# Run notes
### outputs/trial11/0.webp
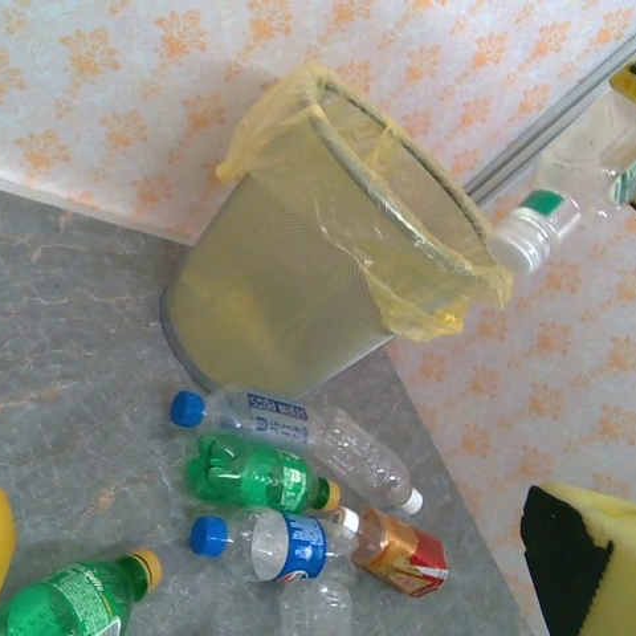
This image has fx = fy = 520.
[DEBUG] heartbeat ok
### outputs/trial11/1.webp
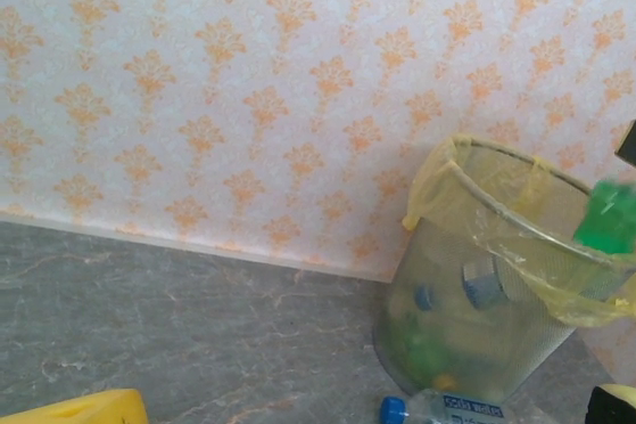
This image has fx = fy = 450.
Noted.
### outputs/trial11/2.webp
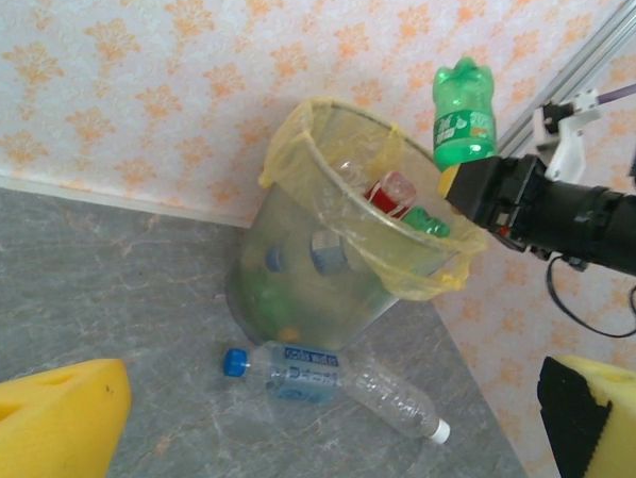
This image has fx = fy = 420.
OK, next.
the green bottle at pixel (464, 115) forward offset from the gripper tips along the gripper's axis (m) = 0.35
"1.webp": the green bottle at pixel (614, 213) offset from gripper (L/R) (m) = right by 0.24
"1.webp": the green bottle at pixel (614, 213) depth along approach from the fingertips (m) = 0.34
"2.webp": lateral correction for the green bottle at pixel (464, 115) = right
